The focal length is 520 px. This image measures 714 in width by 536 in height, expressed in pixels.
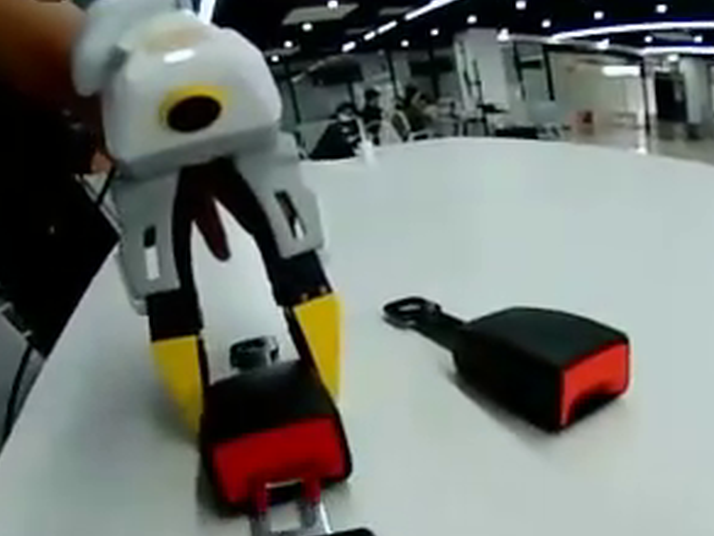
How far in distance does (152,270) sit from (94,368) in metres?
0.146

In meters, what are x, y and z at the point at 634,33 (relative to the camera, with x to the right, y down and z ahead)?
(3.371, -3.098, 5.215)

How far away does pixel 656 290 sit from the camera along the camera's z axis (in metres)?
0.314

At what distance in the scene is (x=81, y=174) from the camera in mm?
1041

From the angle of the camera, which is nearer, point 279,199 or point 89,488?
point 89,488

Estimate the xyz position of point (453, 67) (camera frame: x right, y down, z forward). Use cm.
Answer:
(120.2, -251.5, 596.7)

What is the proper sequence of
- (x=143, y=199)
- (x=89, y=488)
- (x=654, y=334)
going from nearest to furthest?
(x=89, y=488) < (x=143, y=199) < (x=654, y=334)

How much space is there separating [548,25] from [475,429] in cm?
676.8

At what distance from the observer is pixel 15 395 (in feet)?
0.877

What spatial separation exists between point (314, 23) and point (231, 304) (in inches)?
256.92

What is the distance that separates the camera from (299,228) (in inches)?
9.29

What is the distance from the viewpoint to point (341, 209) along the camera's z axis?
69.4 centimetres

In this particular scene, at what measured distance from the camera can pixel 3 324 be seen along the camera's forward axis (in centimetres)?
34.0

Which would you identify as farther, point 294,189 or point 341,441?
point 294,189

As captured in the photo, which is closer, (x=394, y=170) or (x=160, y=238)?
(x=160, y=238)

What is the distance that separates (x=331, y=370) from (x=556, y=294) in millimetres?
174

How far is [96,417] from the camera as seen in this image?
24.9cm

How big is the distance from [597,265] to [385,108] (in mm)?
5844

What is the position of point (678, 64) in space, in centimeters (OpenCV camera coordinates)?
(369.3, -261.7, 483.2)

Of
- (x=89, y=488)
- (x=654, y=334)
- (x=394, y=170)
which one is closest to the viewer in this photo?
(x=89, y=488)

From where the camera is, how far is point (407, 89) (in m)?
5.965

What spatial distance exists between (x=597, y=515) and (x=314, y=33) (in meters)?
6.790

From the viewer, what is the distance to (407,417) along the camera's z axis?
0.211 metres
